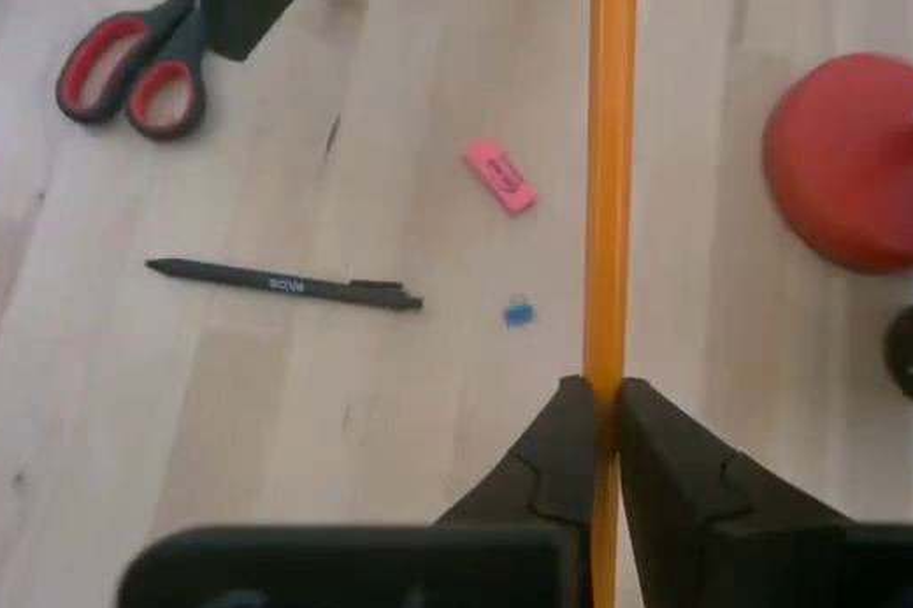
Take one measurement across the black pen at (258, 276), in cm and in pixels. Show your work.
True size ≈ 14.0 cm
Edges: (148, 261), (419, 299)
Size in the image = √((419 − 148)² + (299 − 261)²) = 274 px
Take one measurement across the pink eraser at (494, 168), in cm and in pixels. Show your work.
True size ≈ 4.9 cm
Edges: (472, 144), (529, 207)
Size in the image = √((529 − 472)² + (207 − 144)²) = 85 px
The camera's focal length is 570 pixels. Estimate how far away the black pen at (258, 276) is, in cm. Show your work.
Distance = focal length × true size ÷ size in the image = 570 × 14.0 ÷ 274 = 29.1 cm
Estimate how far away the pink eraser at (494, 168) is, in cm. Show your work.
Distance = focal length × true size ÷ size in the image = 570 × 4.9 ÷ 85 = 32.9 cm
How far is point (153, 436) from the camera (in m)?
0.281
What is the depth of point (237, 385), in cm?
29.1
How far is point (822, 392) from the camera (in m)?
0.344
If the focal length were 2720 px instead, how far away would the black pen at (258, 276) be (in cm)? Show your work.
Distance = focal length × true size ÷ size in the image = 2720 × 14.0 ÷ 274 = 139.0 cm
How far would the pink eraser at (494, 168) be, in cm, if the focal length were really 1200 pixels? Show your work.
Distance = focal length × true size ÷ size in the image = 1200 × 4.9 ÷ 85 = 69.2 cm
